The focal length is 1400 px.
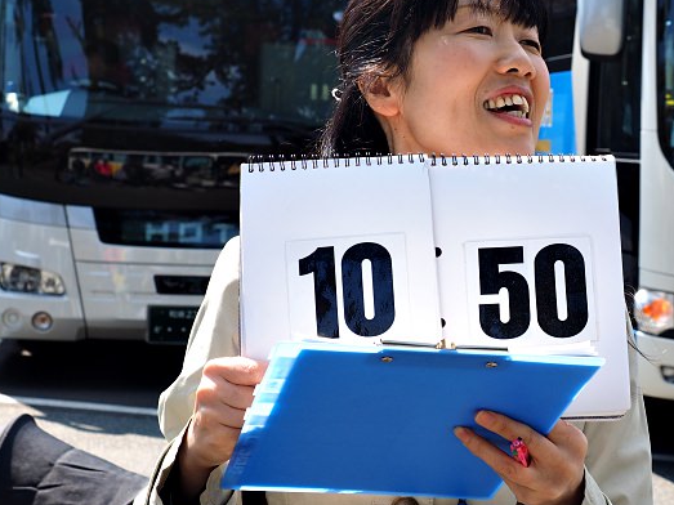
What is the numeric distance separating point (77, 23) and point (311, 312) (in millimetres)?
7084

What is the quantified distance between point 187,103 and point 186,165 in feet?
1.29

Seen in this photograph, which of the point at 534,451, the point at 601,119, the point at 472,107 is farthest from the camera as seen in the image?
the point at 601,119

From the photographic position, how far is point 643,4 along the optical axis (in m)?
6.78

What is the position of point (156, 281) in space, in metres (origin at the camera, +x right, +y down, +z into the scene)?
(-1.04, 0.17, 8.22)

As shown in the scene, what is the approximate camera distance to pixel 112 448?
22.9 feet

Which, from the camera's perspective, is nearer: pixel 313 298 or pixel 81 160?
pixel 313 298

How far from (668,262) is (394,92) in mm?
4836

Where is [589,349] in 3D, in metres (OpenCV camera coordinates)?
(0.28, 0.11, 1.56)

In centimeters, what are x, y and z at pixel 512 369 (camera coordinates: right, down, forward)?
(17, 11, 137)

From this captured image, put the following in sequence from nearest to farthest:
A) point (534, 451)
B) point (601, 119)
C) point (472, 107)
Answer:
point (534, 451) < point (472, 107) < point (601, 119)

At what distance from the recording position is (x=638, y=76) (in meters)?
6.84

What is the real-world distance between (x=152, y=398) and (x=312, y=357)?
280 inches

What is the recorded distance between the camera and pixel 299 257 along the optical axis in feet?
5.18

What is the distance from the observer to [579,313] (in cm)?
159

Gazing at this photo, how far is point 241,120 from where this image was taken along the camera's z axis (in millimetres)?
8344

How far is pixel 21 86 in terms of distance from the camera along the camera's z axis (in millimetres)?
8283

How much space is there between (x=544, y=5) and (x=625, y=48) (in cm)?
504

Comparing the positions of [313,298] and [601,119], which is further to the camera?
[601,119]

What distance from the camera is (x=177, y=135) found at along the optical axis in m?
8.25

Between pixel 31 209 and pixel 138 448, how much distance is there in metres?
1.89

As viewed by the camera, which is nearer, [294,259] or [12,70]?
[294,259]

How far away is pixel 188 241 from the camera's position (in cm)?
825
